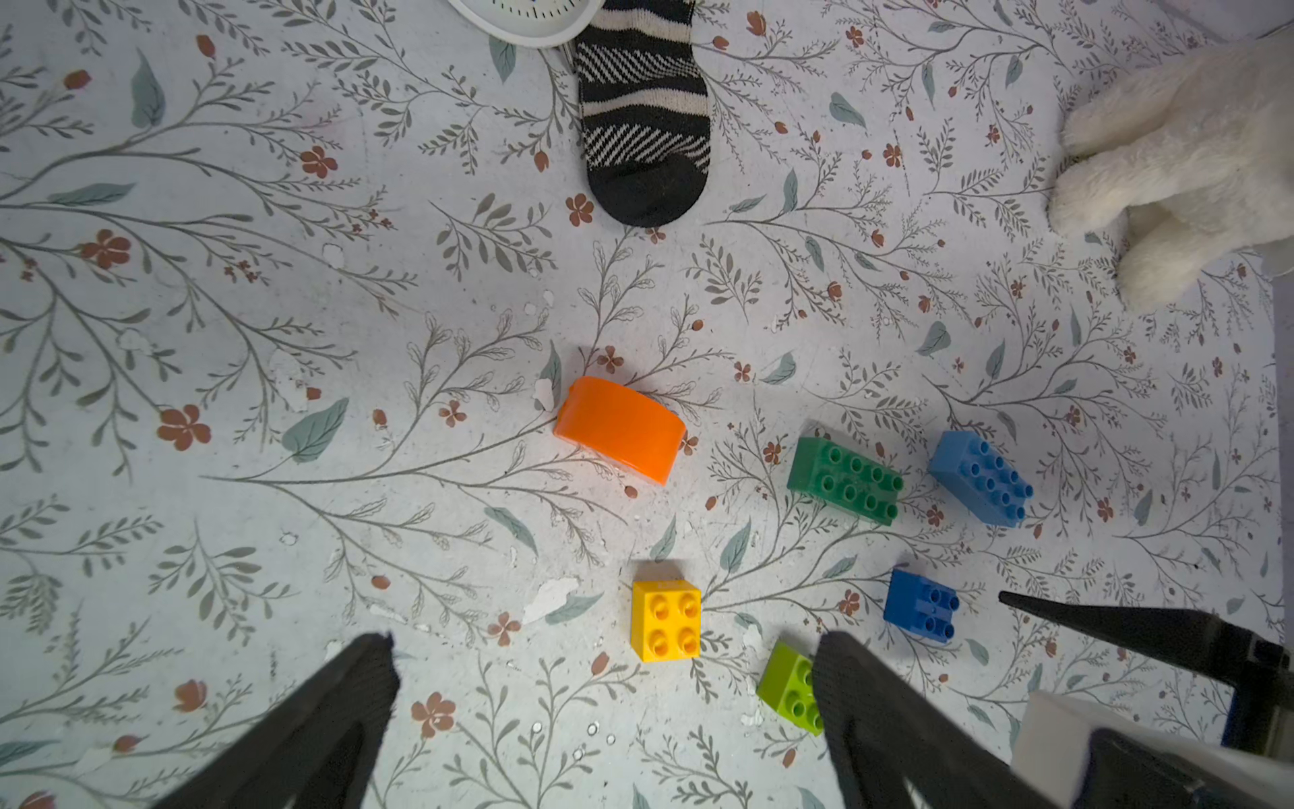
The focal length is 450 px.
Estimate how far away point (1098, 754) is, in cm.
13.2
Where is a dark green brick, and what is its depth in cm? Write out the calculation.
Position in the image: (844, 479)
Edge pixels: (794, 458), (897, 500)
Size in pixels = √((897 − 794)² + (500 − 458)²) = 111 px
Physical size ≈ 7.0 cm
Depth = focal length × physical size / size in pixels = 450 × 7.0 / 111 = 28.4 cm
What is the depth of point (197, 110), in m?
0.203
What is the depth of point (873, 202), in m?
0.308
